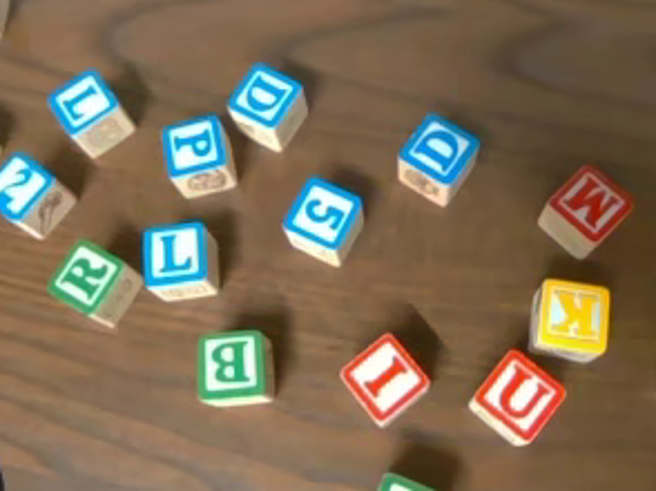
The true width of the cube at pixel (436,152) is 32 millimeters.
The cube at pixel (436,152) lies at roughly 359 millimeters from the camera.
